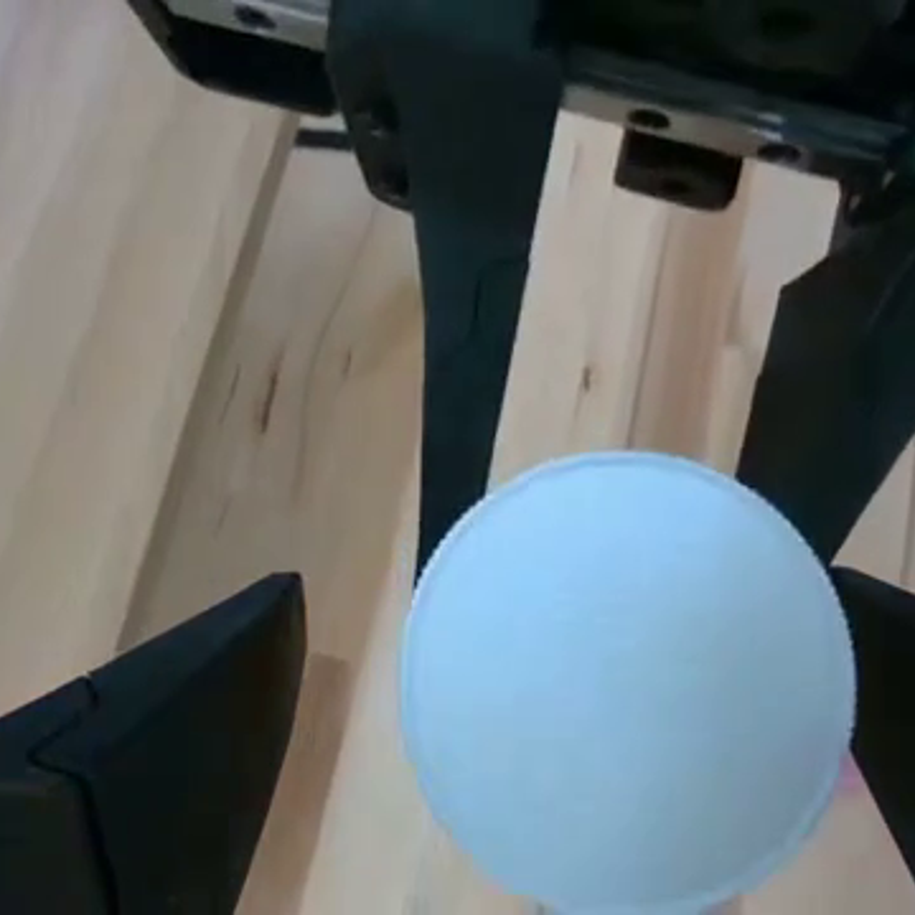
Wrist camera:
how far r the fingers from the white cap
Answer in a sentence.
The gap from the gripper tips to the white cap is around 1.2 in.
